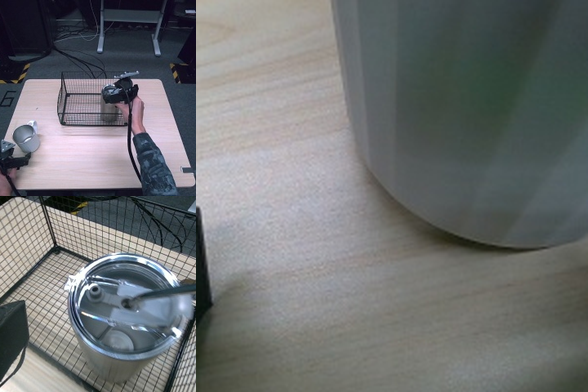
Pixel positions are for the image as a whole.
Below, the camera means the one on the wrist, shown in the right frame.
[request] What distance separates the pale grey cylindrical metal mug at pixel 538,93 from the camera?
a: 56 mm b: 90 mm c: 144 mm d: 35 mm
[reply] a
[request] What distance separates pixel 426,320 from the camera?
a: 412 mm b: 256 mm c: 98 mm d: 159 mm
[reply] c
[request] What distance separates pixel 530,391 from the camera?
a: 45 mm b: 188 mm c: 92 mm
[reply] c
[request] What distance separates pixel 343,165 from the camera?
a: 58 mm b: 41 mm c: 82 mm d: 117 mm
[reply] d
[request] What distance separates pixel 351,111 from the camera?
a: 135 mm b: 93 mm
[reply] b
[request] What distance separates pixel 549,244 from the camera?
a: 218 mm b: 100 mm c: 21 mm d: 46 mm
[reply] b
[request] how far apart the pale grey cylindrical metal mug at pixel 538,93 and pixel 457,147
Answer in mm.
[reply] 18 mm
